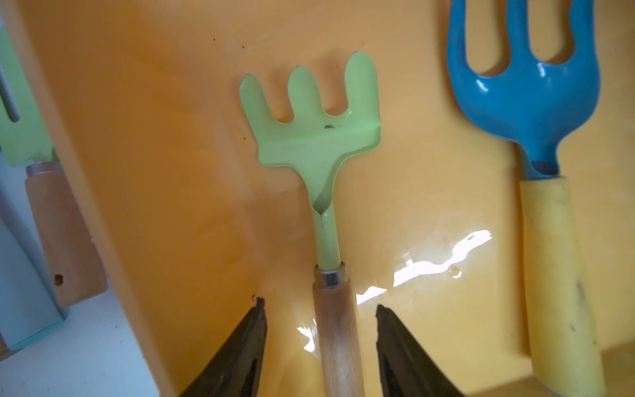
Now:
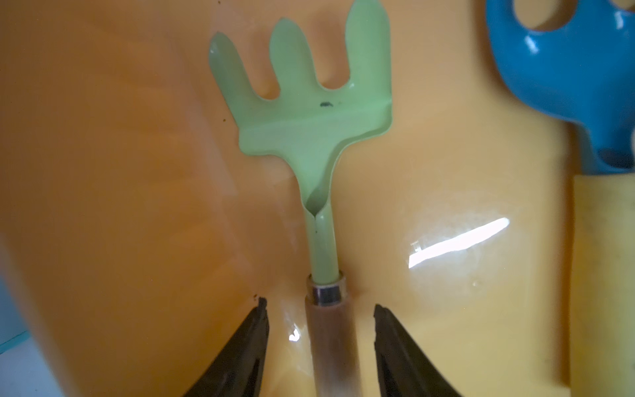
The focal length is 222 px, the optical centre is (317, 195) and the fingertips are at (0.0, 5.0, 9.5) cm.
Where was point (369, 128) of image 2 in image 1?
[363, 145]
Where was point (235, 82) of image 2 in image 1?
[258, 110]
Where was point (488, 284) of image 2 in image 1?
[461, 269]
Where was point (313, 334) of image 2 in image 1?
[320, 313]
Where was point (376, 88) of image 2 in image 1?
[368, 115]
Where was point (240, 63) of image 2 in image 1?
[262, 95]
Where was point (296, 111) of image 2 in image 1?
[305, 132]
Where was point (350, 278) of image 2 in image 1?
[350, 269]
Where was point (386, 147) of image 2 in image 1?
[377, 160]
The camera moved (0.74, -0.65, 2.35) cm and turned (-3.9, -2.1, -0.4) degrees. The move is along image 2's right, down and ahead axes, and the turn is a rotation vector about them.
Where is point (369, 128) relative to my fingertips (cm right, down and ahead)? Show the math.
Same point in image 1: (363, 145)
Lens distortion: small
With the camera's turn undone = (363, 145) rotated by (3.9, 2.1, 0.4) degrees = (373, 129)
Disparity in x = 373 - 369 = 4 px, too small to triangulate
Estimated depth ≈ 8.8 cm
Right of the camera ≈ 2.0 cm
Down from the camera ≈ -2.5 cm
Offset = (right, down, depth) - fingertips = (2.0, -2.5, 8.8) - (0.0, 5.0, 9.5) = (2.0, -7.5, -0.7) cm
If I closed now, would that point be between the fingertips? no
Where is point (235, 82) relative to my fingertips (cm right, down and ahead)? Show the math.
Same point in image 1: (258, 110)
Lens distortion: small
With the camera's turn undone = (258, 110) rotated by (3.9, 2.1, 0.4) degrees = (266, 93)
Disparity in x = 266 - 235 = 31 px
Pixels from centre = 266 - 317 = -51 px
Depth = (focal length × move right - pixels from centre × move ahead) / disparity = (222 × 0.74 - (-51) × 2.35) / 31 = (164.28 - (-119.85)) / 31 = 284.13 / 31 = 9.2 cm
Right of the camera ≈ -3.4 cm
Down from the camera ≈ -4.3 cm
Offset = (right, down, depth) - fingertips = (-3.4, -4.3, 9.2) - (0.0, 5.0, 9.5) = (-3.4, -9.3, -0.3) cm
If I closed now, would that point be between the fingertips? no
